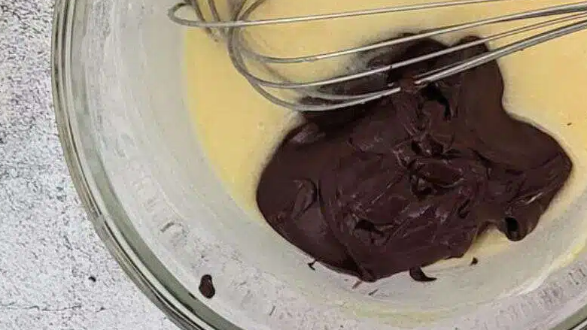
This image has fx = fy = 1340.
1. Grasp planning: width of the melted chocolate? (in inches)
4.0
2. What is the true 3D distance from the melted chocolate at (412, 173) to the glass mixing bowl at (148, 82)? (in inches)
3.8
